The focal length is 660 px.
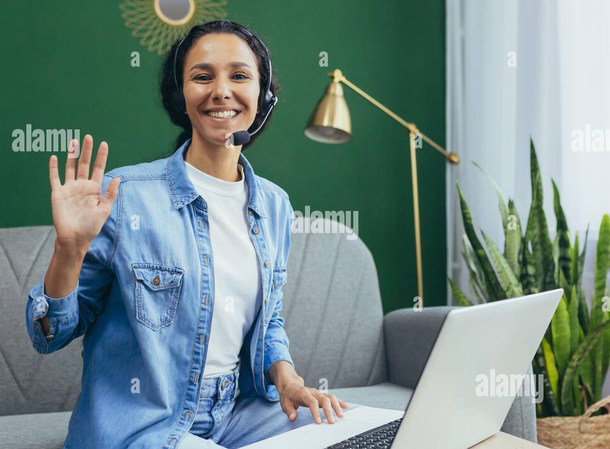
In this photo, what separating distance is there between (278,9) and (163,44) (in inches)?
22.1

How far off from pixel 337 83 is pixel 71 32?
3.68 feet

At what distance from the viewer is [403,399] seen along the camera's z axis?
188 centimetres

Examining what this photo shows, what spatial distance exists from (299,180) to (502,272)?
3.87 ft

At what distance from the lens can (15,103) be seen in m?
2.67

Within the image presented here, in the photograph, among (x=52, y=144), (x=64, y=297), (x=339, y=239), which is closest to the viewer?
(x=64, y=297)

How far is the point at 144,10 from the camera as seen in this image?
9.33ft

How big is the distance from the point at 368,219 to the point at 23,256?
1.63 meters

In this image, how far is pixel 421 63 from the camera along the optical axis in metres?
3.27

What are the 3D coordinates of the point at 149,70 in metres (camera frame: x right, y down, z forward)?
(-0.65, -0.65, 2.85)

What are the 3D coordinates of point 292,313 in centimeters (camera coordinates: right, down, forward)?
(-4, 29, 217)

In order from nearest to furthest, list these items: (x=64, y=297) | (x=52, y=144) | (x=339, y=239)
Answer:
(x=64, y=297), (x=339, y=239), (x=52, y=144)

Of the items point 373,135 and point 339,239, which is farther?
point 373,135

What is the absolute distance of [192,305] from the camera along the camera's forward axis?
4.02 ft

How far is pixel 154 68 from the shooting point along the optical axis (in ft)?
9.37

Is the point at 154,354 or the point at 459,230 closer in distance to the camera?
the point at 154,354

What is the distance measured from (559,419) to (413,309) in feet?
1.80

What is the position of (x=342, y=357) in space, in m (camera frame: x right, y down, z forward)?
(0.13, 0.44, 2.17)

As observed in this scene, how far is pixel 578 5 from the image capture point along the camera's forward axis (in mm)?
2475

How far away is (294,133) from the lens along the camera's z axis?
10.1ft

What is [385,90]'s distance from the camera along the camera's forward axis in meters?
3.22

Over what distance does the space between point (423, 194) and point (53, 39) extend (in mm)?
1780

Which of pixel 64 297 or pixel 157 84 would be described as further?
pixel 157 84
